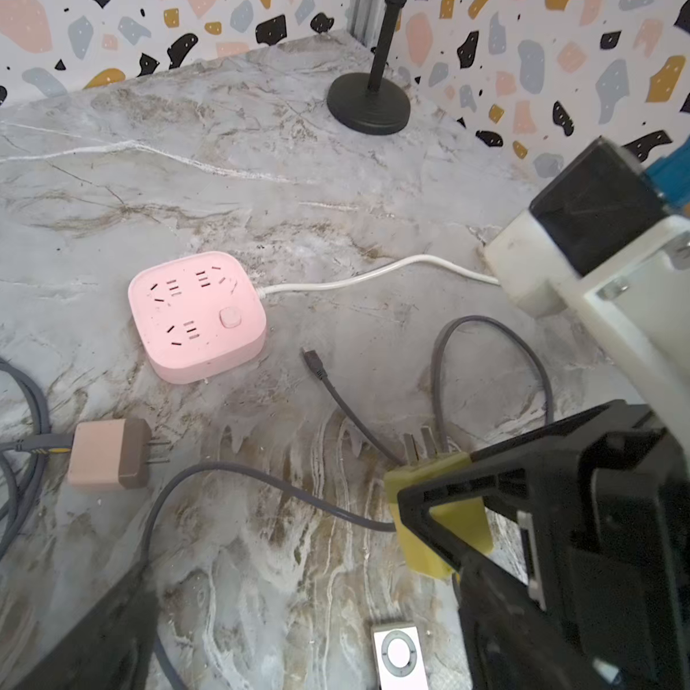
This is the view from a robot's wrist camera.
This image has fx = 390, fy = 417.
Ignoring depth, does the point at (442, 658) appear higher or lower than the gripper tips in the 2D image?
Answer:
lower
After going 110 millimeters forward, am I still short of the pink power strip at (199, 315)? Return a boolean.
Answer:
true
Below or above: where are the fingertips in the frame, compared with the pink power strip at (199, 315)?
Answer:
below
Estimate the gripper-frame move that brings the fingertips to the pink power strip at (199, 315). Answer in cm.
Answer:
left 8.5 centimeters, down 2.5 centimeters, forward 22.9 centimeters
